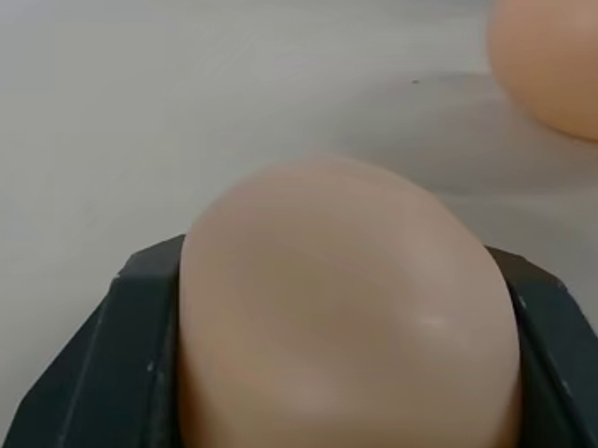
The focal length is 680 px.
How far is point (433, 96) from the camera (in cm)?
14.1
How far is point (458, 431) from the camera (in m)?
0.06
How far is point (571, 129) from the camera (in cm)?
12.5
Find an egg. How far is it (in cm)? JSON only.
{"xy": [351, 349], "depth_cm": 6.5}
